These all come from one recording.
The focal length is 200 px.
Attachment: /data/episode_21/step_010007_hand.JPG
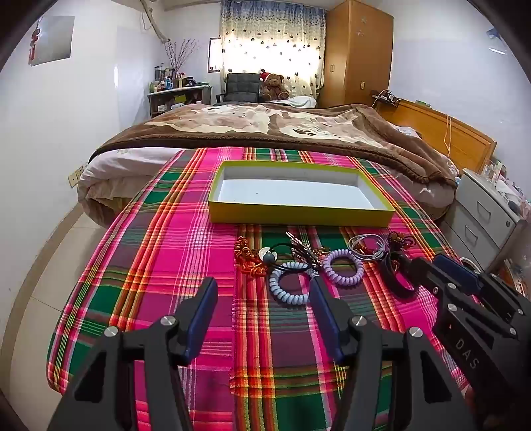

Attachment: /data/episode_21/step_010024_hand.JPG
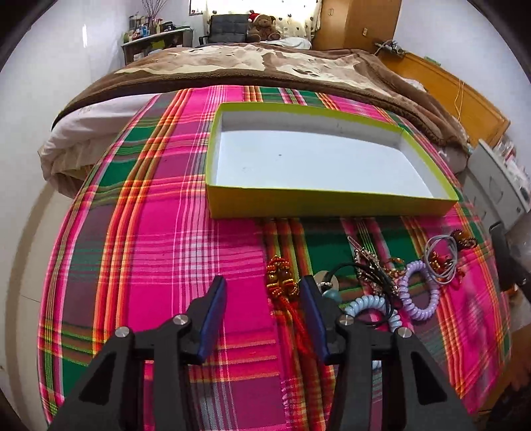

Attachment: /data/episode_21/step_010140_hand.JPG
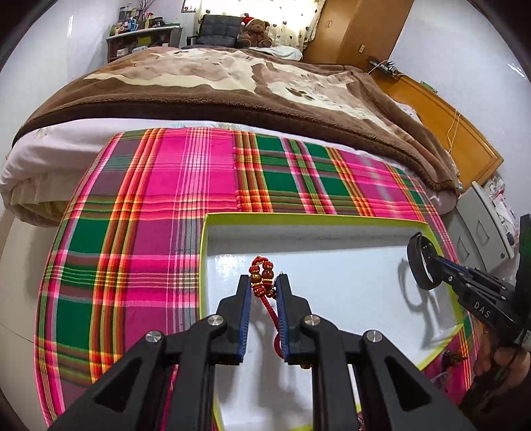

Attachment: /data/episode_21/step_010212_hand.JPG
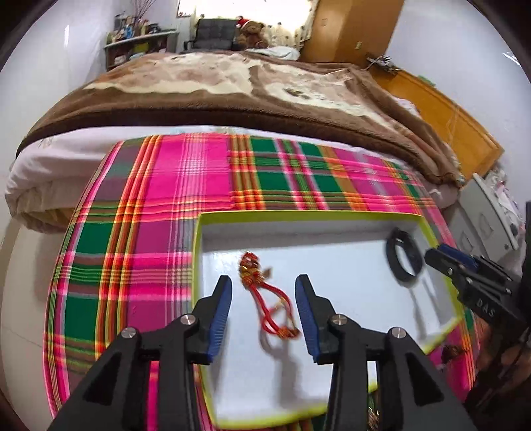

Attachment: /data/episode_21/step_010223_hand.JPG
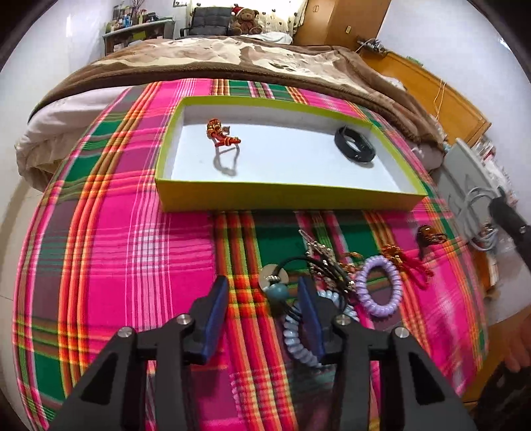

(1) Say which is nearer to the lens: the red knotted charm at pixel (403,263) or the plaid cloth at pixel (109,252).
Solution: plaid cloth
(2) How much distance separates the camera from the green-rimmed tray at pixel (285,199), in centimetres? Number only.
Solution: 15.2
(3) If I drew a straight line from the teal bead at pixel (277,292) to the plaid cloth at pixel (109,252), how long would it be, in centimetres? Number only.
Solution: 12.1
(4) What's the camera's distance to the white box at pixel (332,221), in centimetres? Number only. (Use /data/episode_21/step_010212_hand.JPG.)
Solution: 18.8
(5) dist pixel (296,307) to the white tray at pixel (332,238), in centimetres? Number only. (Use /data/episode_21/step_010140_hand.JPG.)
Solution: 11.7
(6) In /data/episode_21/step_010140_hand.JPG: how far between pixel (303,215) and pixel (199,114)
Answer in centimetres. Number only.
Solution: 31.3
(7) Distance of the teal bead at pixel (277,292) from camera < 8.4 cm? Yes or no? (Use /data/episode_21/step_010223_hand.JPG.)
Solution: no
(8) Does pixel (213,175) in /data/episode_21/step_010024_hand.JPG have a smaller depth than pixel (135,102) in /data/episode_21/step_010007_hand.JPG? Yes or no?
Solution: yes
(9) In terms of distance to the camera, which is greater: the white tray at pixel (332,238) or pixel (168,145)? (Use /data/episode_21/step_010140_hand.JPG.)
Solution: pixel (168,145)
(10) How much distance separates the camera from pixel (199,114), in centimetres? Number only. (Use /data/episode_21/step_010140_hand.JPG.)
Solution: 33.5
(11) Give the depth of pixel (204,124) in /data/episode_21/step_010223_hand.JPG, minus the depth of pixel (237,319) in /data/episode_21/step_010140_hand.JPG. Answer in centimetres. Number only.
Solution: 13.4
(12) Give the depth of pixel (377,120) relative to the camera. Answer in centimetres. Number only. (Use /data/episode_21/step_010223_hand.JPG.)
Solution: 35.7
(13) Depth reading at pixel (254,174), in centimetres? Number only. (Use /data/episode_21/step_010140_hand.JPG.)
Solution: 22.2
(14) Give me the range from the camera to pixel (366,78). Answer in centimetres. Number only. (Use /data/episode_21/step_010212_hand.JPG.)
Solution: 111.0
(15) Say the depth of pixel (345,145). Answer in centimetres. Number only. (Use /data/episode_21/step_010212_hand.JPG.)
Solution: 42.7
